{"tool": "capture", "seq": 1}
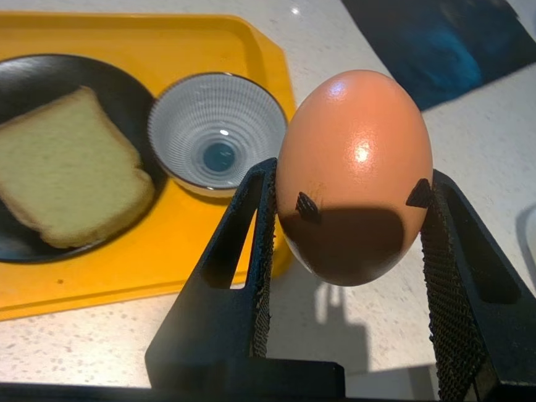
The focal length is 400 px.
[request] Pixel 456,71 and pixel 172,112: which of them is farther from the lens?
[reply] Pixel 456,71 is the farther one.
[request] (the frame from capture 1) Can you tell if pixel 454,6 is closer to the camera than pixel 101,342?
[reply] no
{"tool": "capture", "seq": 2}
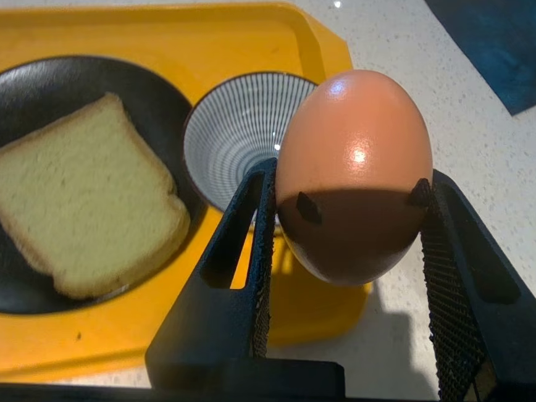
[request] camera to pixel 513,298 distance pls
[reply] Roughly 0.076 meters.
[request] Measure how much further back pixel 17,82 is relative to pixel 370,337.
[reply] My estimate is 0.049 meters.
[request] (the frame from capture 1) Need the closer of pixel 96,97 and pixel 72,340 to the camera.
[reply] Pixel 72,340 is nearer.
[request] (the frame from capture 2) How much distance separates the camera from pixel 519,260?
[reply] It's roughly 0.301 meters from the lens.
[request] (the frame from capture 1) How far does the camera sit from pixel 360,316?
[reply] Looks like 0.357 meters.
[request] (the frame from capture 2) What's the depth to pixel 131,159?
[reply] Close to 0.298 meters.
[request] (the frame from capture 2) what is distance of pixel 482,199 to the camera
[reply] Somewhere near 0.322 meters.
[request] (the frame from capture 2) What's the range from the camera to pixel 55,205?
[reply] I'd say 0.285 meters.
